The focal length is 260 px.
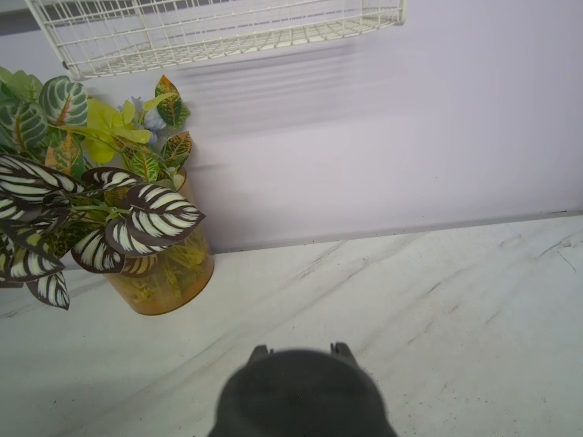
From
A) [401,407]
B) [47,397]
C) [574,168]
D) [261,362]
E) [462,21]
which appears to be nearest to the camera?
[261,362]

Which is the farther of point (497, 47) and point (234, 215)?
point (234, 215)

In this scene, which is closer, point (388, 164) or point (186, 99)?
point (186, 99)

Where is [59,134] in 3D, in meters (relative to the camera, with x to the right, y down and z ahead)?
(-0.289, -0.098, 0.333)

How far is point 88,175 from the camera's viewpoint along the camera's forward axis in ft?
0.796

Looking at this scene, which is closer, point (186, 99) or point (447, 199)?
point (186, 99)

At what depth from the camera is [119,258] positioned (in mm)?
260

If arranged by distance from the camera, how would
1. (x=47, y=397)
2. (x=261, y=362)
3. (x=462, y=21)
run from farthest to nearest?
(x=47, y=397) → (x=462, y=21) → (x=261, y=362)

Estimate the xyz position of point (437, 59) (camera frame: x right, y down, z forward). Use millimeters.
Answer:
(201, -205, 347)

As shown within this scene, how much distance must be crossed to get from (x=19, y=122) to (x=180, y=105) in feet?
0.570

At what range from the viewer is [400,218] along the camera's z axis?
498 mm

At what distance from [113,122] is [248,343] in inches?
12.80

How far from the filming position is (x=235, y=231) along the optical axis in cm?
52.4

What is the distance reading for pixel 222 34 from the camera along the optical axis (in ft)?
1.099

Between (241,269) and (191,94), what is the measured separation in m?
0.271

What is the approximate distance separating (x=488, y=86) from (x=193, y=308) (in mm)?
537

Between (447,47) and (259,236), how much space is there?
414mm

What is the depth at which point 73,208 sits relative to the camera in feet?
0.790

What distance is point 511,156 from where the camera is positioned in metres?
0.425

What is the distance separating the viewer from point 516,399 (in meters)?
0.270

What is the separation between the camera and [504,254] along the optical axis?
40.7cm

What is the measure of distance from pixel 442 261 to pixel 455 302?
0.071m

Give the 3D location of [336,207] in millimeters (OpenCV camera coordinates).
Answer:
(84, -20, 485)
